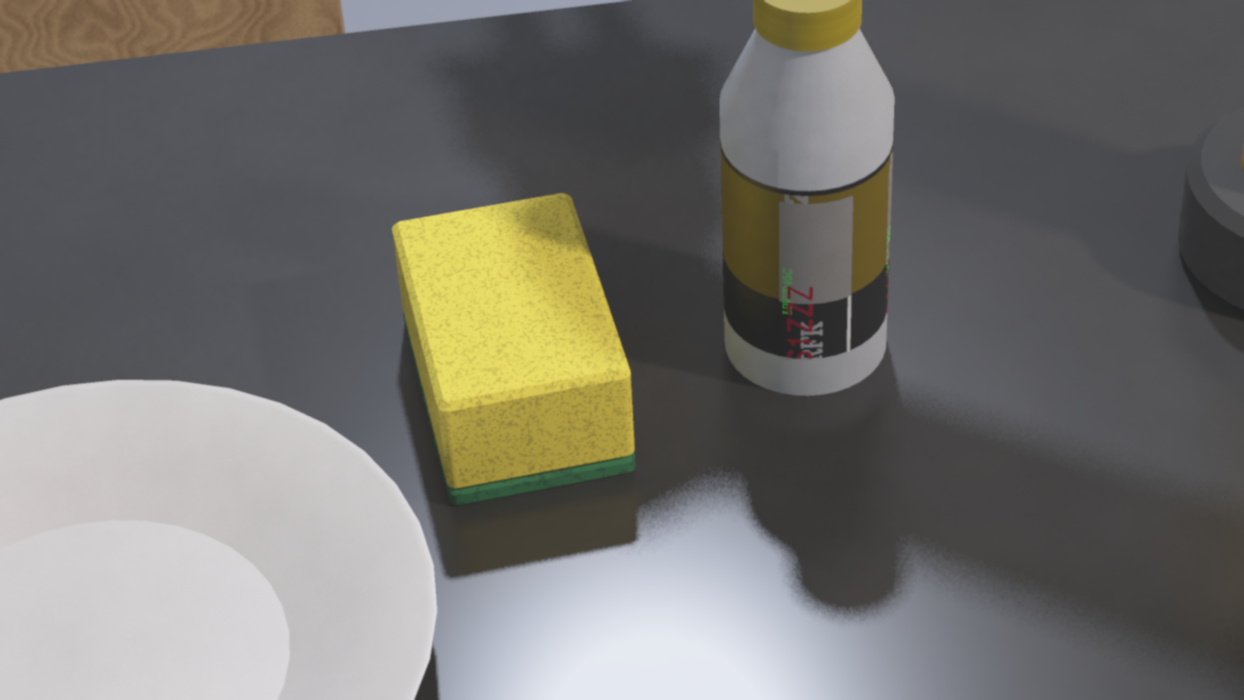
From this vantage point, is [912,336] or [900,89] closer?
[912,336]

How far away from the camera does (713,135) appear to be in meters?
0.90

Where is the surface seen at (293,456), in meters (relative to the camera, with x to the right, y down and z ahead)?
(-0.095, 0.031, 0.776)

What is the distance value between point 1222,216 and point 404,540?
26.7 centimetres

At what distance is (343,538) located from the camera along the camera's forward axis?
2.477 feet

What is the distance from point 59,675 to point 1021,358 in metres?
0.30

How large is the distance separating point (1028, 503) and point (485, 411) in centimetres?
15.8

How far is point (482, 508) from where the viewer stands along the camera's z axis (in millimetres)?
780

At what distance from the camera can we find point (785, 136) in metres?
0.75

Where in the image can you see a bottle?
(806,199)

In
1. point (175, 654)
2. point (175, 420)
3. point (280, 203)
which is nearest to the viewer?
point (175, 654)

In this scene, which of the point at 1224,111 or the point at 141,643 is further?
the point at 1224,111

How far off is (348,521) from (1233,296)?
0.28m

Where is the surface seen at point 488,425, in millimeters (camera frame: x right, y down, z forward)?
(-38, 22, 762)

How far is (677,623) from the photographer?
0.74 metres

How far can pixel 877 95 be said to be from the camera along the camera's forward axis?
2.467 feet

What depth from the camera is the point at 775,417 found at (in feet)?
2.63

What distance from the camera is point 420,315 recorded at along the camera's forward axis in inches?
30.80
